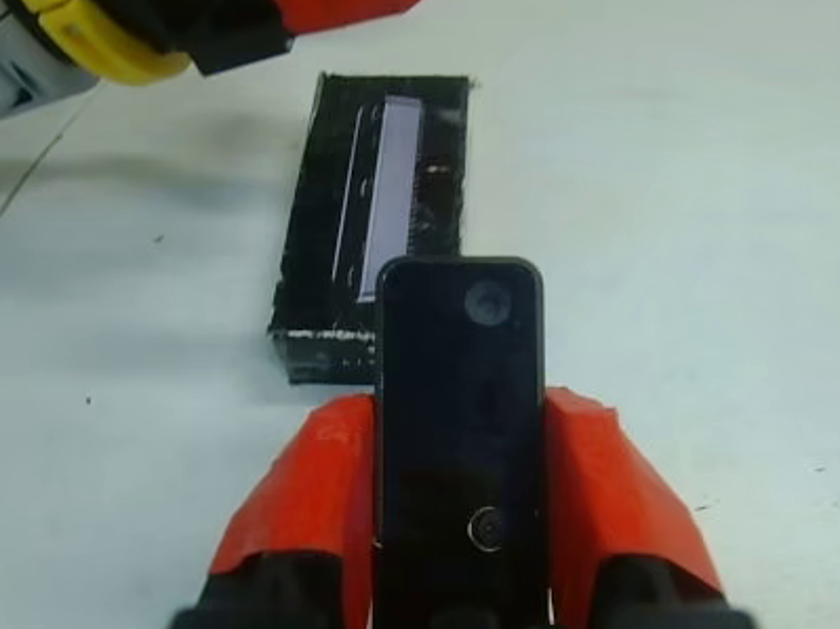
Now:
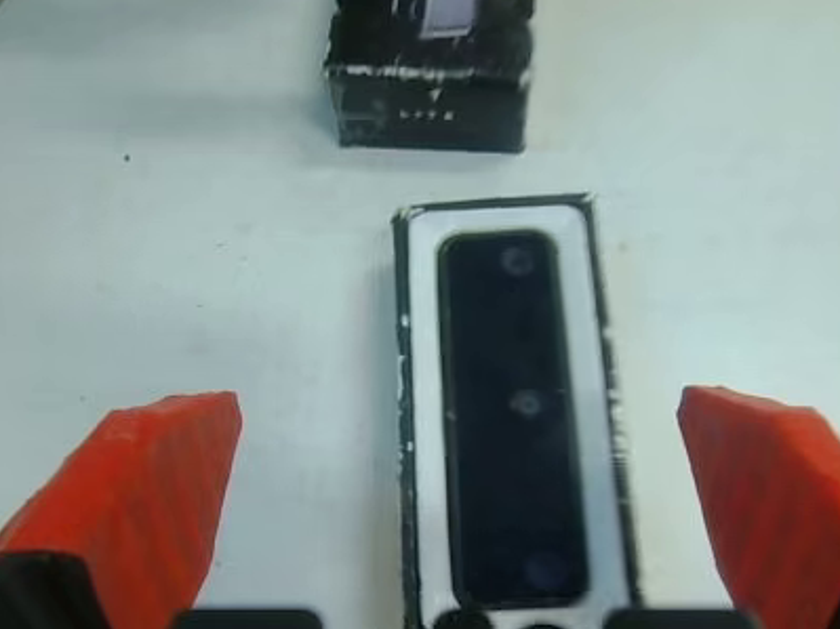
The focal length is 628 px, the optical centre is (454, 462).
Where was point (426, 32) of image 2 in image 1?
[362, 297]
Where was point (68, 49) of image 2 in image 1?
[41, 293]
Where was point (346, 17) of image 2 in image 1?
[289, 285]
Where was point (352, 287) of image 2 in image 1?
hidden
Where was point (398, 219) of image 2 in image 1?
hidden
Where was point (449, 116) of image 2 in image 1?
hidden
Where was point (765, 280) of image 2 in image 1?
[690, 508]
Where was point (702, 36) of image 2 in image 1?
[622, 270]
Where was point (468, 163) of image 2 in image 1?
hidden
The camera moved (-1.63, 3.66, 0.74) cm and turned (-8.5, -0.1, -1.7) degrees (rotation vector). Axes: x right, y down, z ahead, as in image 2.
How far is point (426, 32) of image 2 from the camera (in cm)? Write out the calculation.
Same point in image 1: (362, 297)
Lens distortion: small
Corrected for the turn = (362, 297) rotated by (8.5, 0.1, 1.7) degrees = (365, 190)
Shift in y = 190 - 32 = 158 px
Pixels from centre = 190 - 462 = -272 px
Depth = (focal length × move down - pixels from centre × move ahead) / shift = (628 × 3.66 - (-272) × 0.74) / 158 = (2298.48 - (-201.28)) / 158 = 2499.76 / 158 = 15.8 cm
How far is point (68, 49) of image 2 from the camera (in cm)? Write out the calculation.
Same point in image 1: (41, 293)
Lens distortion: small
Corrected for the turn = (41, 293) rotated by (8.5, 0.1, 1.7) degrees = (27, 175)
Shift in y = 175 - 49 = 126 px
Pixels from centre = 175 - 462 = -287 px
Depth = (focal length × move down - pixels from centre × move ahead) / shift = (628 × 3.66 - (-287) × 0.74) / 126 = (2298.48 - (-212.38)) / 126 = 2510.86 / 126 = 19.9 cm
